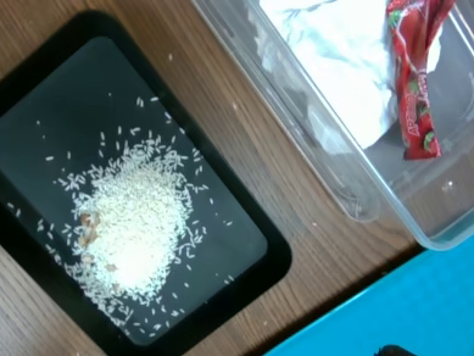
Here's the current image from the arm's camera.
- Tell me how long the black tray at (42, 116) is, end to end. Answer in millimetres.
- Best guess, 295 mm.
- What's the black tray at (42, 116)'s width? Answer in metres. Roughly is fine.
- Somewhere near 0.21 m.
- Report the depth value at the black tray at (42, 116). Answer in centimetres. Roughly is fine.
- Roughly 34 cm.
